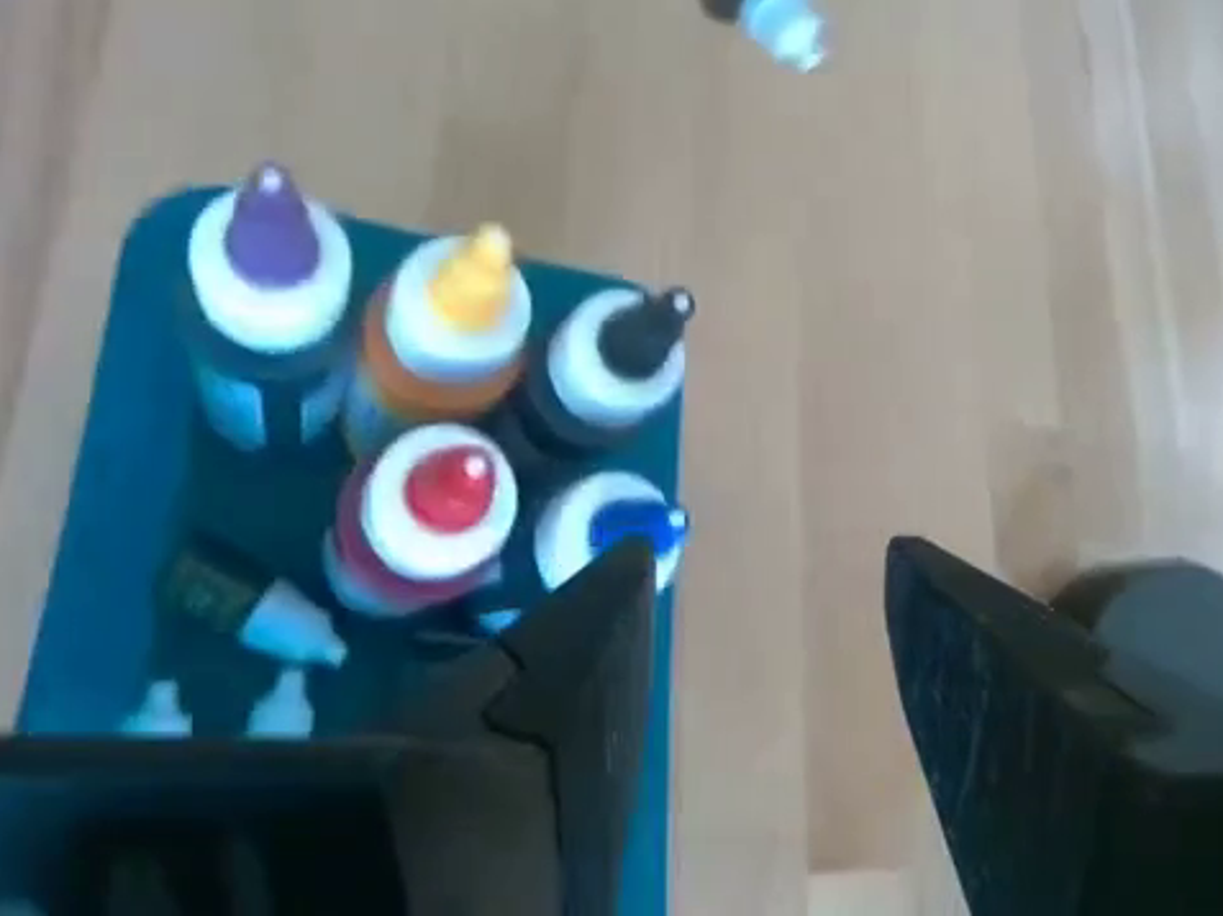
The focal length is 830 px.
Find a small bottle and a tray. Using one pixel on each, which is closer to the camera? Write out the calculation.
Small bottle: pixel (265, 324), depth ≈ 15.7 cm
Tray: pixel (116, 637), depth ≈ 19.5 cm
Depths: 15.7 < 19.5
Closer to the camera: small bottle
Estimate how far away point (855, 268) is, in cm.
34.6
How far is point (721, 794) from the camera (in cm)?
26.2
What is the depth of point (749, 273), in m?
0.321
